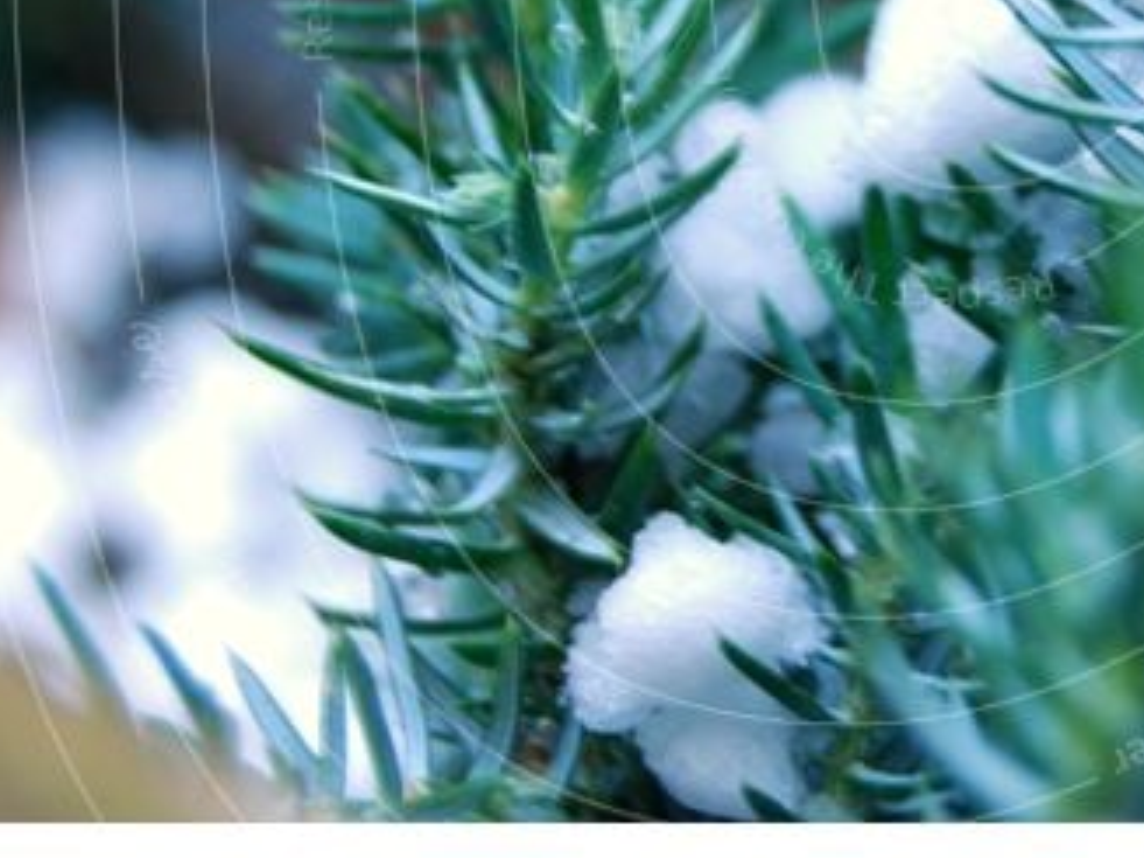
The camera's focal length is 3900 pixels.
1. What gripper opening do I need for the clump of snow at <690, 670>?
0.015 m
